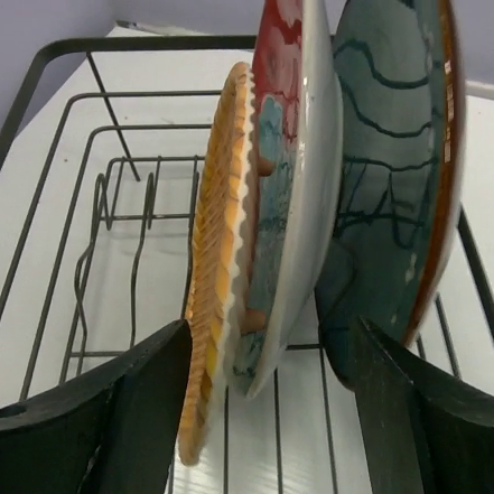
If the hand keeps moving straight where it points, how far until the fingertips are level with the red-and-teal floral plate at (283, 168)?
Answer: 1.1 in
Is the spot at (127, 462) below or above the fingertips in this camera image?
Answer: Below
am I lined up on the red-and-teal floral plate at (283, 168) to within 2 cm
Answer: Nope
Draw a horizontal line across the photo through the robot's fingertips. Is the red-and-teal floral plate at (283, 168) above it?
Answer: Yep
